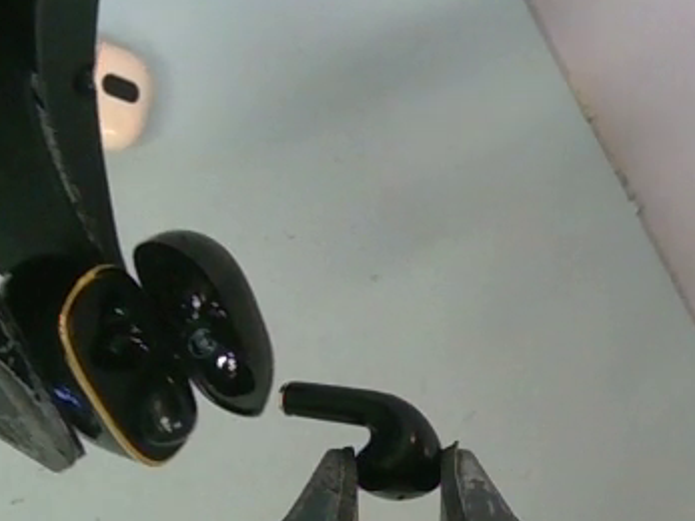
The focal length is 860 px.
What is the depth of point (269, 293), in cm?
47.6
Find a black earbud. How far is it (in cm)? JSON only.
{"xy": [401, 453], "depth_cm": 14.1}
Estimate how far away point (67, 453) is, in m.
0.195
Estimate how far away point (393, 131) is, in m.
0.549
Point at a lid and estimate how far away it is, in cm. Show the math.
Pixel: (195, 283)
Edge pixels: (168, 232), (261, 412)
Size in the image = sqrt((261 - 168)^2 + (412 - 232)^2) = 203 px
True size: about 4.7 cm
Distance = focal length * true size / size in the image = 860 * 4.7 / 203 = 19.9 cm
